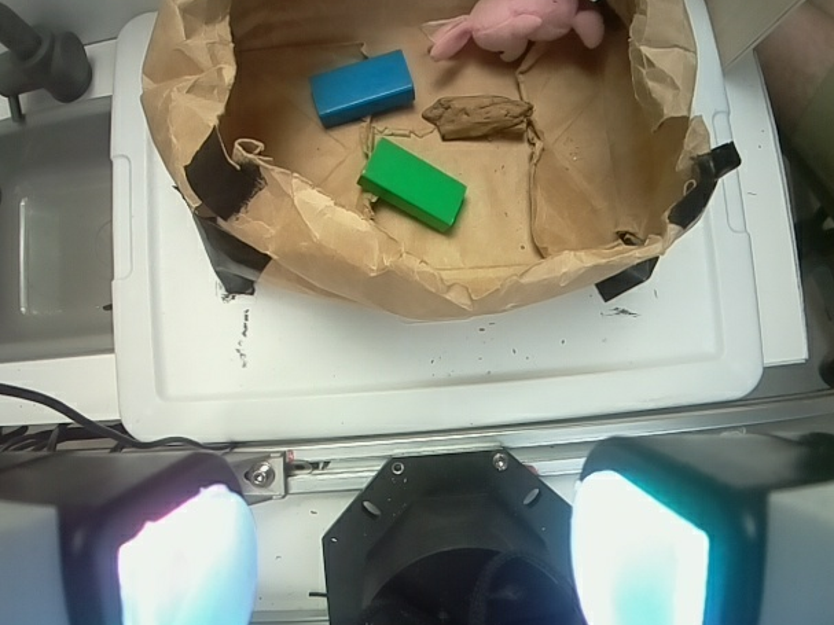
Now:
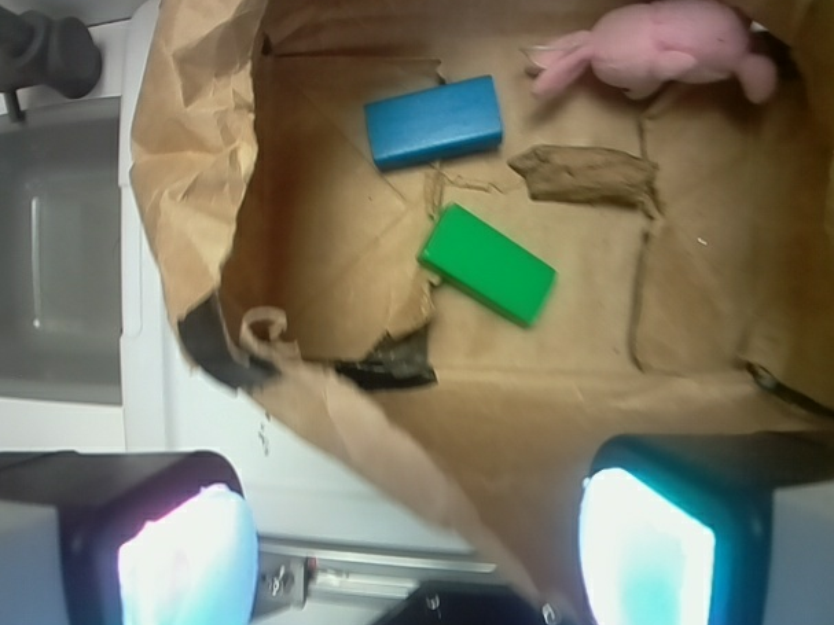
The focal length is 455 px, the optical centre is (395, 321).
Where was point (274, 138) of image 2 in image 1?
[239, 111]
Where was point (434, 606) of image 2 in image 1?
[400, 471]
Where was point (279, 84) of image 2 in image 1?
[242, 71]
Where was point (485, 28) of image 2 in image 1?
[395, 21]
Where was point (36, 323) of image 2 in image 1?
[22, 310]
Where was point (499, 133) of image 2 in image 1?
[412, 89]
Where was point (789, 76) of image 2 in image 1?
[615, 26]
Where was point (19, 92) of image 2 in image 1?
[21, 97]
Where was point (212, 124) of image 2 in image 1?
[204, 51]
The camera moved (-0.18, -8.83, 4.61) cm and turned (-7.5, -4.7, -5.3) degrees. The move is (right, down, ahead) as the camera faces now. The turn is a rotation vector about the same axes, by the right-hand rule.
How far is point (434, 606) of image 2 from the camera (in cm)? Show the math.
In image 1: (400, 471)
Lens distortion: too large to triangulate
Estimated depth ≈ 22.0 cm
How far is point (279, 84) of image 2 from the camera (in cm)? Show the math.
In image 1: (242, 71)
Lens distortion: too large to triangulate
Estimated depth ≈ 22.6 cm
